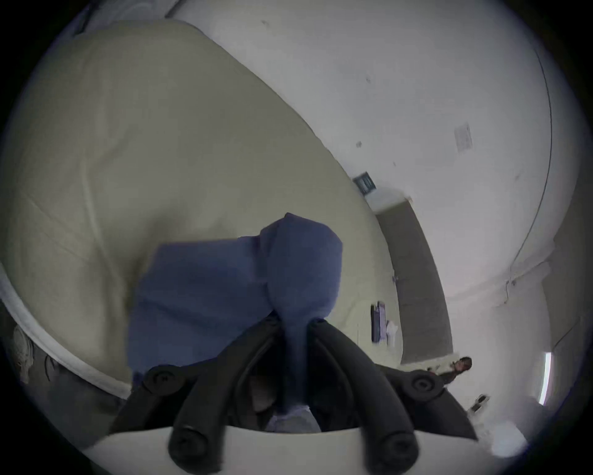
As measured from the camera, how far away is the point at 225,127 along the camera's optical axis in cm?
31.4

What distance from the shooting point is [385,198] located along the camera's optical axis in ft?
4.29

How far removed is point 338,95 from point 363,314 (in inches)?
43.01

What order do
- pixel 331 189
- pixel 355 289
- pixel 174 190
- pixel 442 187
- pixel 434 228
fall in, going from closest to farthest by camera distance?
1. pixel 174 190
2. pixel 355 289
3. pixel 331 189
4. pixel 442 187
5. pixel 434 228

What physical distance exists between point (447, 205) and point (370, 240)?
114.3 cm

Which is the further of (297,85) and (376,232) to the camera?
(376,232)

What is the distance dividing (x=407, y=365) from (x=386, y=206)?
1146 millimetres

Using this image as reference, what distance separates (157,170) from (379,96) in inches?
44.46

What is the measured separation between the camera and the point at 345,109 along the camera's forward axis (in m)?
0.83

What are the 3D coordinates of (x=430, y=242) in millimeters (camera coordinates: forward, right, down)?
(1656, 1545, 50)

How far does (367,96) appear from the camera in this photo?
0.74 meters

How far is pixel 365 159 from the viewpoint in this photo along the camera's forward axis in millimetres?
1073

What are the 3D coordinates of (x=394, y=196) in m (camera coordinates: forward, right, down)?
(1.280, 0.807, -0.347)

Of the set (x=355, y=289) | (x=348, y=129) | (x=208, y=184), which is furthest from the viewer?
(x=348, y=129)

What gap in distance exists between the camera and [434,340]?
59.5 centimetres

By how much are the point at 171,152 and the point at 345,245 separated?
0.55 meters

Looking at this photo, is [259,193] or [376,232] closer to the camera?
[259,193]

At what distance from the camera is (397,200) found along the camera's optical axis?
126.6 cm

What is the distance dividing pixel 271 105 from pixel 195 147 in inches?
20.52

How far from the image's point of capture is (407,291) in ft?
2.77

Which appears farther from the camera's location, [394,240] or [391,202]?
[391,202]

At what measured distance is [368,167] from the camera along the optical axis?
1121 millimetres

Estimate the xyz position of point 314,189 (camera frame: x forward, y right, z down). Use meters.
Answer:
(0.549, 0.057, -0.159)
